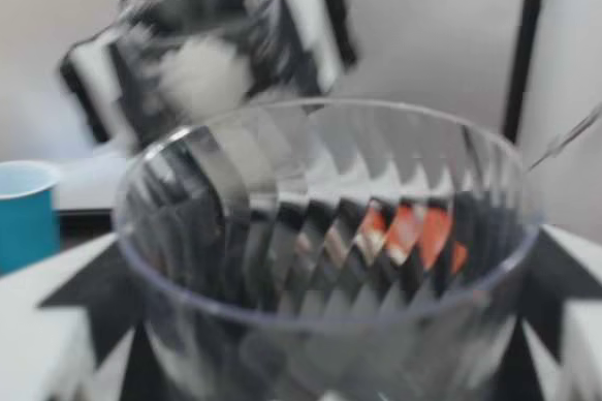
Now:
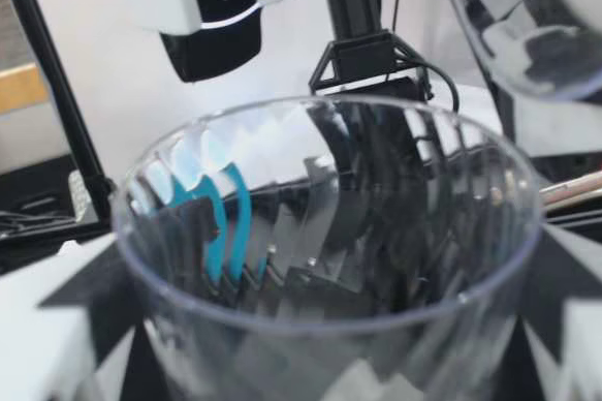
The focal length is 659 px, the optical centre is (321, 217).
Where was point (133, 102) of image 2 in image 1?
out of view
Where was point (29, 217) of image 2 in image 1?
out of view
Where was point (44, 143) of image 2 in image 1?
out of view
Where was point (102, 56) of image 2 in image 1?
out of view
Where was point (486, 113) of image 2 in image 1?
hidden
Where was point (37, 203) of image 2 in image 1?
out of view
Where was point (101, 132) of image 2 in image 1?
out of view
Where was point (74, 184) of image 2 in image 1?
out of view
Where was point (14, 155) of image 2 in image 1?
out of view
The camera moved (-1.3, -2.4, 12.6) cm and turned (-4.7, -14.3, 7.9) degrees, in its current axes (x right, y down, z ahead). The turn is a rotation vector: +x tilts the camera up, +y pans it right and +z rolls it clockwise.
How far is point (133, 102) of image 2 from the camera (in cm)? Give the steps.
In image 1: out of view, so can't triangulate
Depth by eye ≈ 83.5 cm
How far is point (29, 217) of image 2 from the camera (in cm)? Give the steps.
In image 1: out of view, so can't triangulate
Depth by eye ≈ 79.9 cm
